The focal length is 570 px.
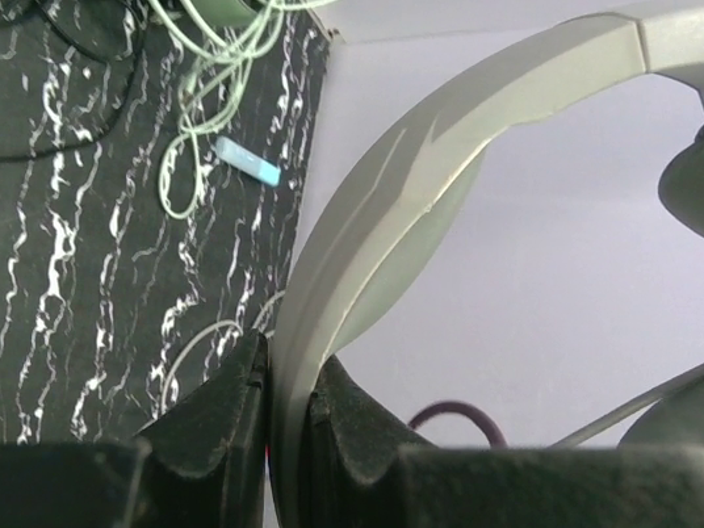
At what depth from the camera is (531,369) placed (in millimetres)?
726

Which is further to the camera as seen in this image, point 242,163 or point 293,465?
point 242,163

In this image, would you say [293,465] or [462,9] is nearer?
[293,465]

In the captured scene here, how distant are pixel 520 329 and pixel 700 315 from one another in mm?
194

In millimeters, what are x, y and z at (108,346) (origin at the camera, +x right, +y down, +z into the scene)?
(-215, 72, 479)

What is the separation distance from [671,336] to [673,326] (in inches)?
0.48

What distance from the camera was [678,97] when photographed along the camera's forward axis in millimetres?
737

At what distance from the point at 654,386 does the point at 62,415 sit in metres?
0.629

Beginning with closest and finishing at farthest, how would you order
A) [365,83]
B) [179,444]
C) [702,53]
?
[179,444] → [702,53] → [365,83]

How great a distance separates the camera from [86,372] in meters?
0.457

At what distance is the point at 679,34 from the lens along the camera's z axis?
3.95 inches

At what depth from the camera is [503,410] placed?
726mm

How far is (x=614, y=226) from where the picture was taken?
729mm

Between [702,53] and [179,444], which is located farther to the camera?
[702,53]

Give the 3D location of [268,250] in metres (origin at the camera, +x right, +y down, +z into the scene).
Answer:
(-0.110, -0.018, 0.735)

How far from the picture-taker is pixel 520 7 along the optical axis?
771 mm

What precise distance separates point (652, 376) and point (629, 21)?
67.7 centimetres

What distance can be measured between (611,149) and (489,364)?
1.020 feet

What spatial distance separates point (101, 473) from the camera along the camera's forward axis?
3.3 cm

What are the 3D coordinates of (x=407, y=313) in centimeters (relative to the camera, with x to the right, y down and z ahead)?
(7.4, 6.8, 78.8)

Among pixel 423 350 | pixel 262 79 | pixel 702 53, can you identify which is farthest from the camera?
pixel 423 350

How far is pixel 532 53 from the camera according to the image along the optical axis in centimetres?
10.3

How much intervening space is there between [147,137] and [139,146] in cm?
1.4
